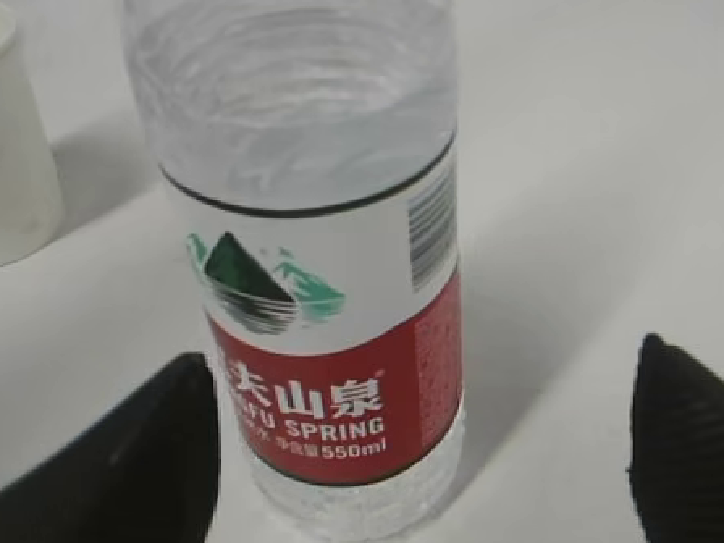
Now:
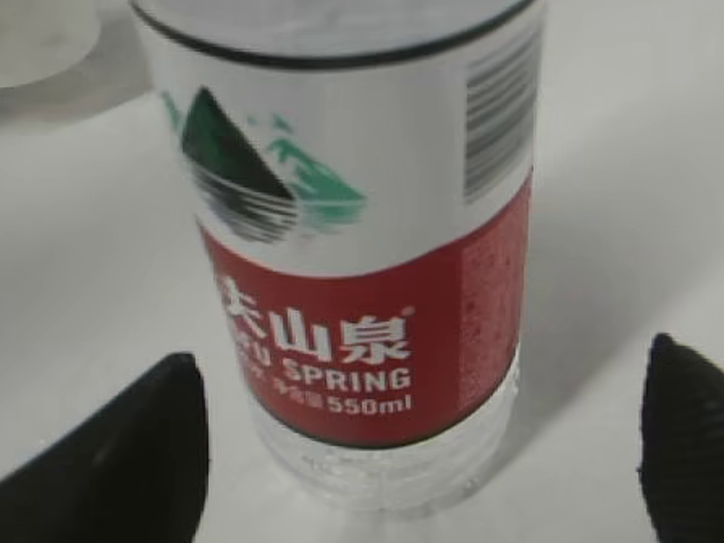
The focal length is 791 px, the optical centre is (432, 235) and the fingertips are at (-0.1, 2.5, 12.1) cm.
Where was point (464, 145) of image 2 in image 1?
[410, 253]
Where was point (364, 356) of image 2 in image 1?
[349, 411]
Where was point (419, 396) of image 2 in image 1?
[391, 438]
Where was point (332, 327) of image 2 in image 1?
[324, 391]
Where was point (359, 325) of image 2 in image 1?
[344, 387]
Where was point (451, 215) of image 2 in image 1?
[405, 300]
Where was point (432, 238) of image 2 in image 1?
[393, 318]
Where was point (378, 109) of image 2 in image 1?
[351, 236]
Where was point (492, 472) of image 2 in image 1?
[450, 499]
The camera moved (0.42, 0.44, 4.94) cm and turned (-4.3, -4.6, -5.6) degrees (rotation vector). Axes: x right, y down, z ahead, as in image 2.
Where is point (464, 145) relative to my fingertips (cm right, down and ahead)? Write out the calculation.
Match in image 1: (410, 253)
Lens distortion: small
Without the rotation = (410, 253) rotated by (4.3, 4.6, 5.6) degrees = (475, 195)
Parallax in y = 195 - 145 = 50 px
Pixels from centre = 195 - 235 = -40 px
Depth = (focal length × move down - pixels from centre × move ahead) / parallax = (791 × 0.44 - (-40) × 4.94) / 50 = (348.04 - (-197.6)) / 50 = 545.64 / 50 = 10.9 cm
Right of the camera = (x - centre x) × depth / focal length = (464 - 432) × 10.9 / 791 = 0.4 cm
Down from the camera = (y - centre y) × depth / focal length = (145 - 235) × 10.9 / 791 = -1.2 cm
Offset = (right, down, depth) - fingertips = (0.4, -1.2, 10.9) - (-0.1, 2.5, 12.1) = (0.5, -3.7, -1.2) cm
Between the fingers? no
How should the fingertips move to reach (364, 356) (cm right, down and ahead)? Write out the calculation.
Match in image 1: (349, 411)
Lens distortion: small
Without the rotation = (349, 411) rotated by (4.3, 4.6, 5.6) degrees = (400, 343)
Parallax in x = 400 - 364 = 36 px
Pixels from centre = 400 - 432 = -32 px
Depth = (focal length × move right - pixels from centre × move ahead) / parallax = (791 × 0.42 - (-32) × 4.94) / 36 = (332.22 - (-158.08)) / 36 = 490.3 / 36 = 13.6 cm
Right of the camera = (x - centre x) × depth / focal length = (364 - 432) × 13.6 / 791 = -1.2 cm
Down from the camera = (y - centre y) × depth / focal length = (356 - 235) × 13.6 / 791 = 2.1 cm
Offset = (right, down, depth) - fingertips = (-1.2, 2.1, 13.6) - (-0.1, 2.5, 12.1) = (-1.1, -0.4, 1.5) cm
Between the fingers? no
